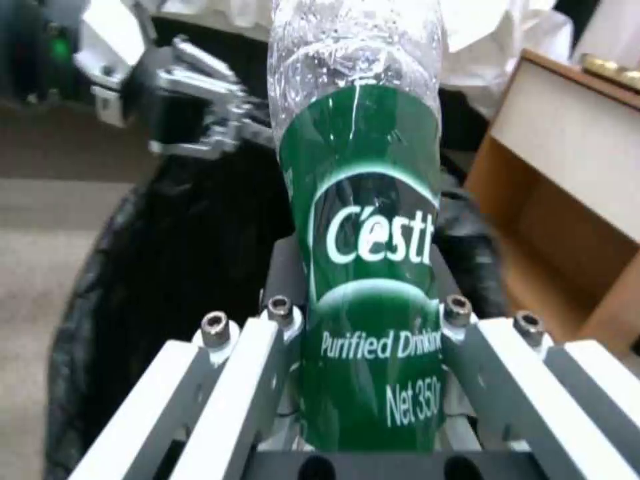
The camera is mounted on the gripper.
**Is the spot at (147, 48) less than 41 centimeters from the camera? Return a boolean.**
True

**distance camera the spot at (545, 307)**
81.2 centimeters

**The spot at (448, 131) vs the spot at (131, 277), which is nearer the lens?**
The spot at (131, 277)

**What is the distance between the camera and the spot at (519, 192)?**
106.0 centimeters

